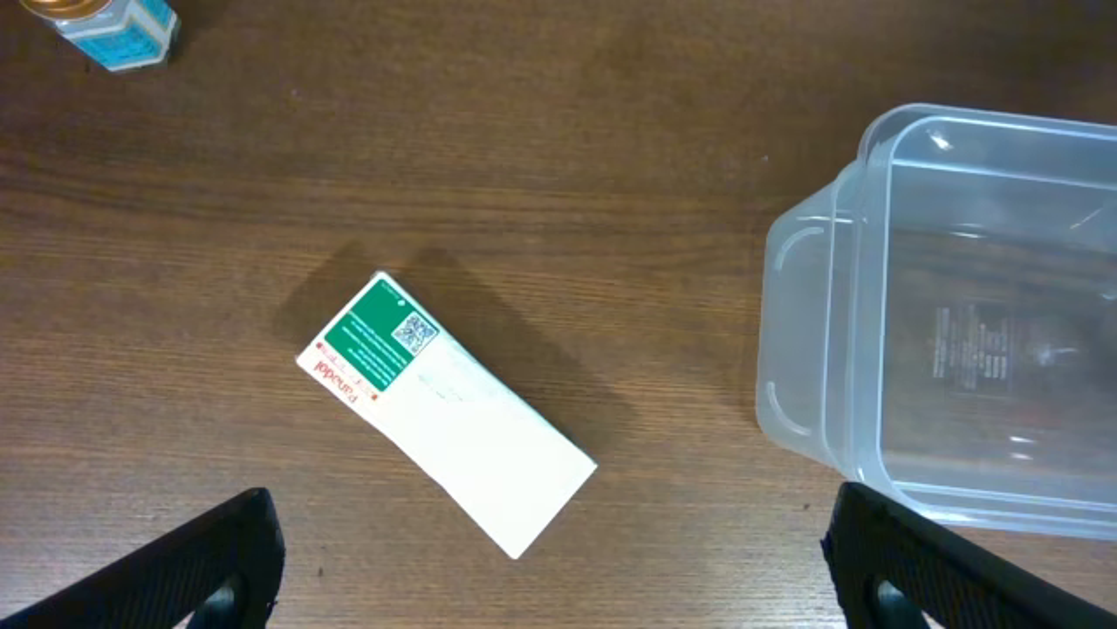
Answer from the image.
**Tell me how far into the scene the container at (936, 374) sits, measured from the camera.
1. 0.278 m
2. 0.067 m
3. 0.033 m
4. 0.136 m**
1. 0.278 m

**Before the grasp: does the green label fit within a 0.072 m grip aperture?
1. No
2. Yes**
2. Yes

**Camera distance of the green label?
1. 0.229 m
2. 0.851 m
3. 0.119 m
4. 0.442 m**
1. 0.229 m

